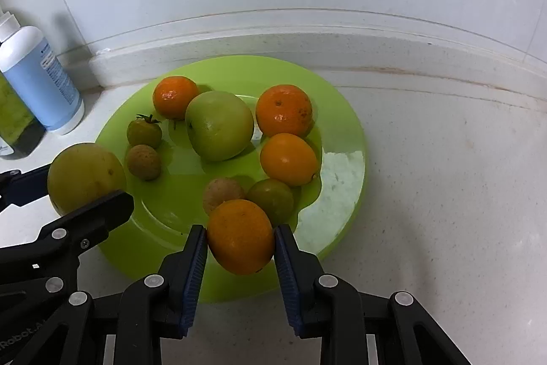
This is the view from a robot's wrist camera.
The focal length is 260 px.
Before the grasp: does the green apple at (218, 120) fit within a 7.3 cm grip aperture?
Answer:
yep
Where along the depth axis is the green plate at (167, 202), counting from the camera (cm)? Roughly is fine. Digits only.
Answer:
19
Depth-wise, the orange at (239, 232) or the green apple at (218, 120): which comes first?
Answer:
orange
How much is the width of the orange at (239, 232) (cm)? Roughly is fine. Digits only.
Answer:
3
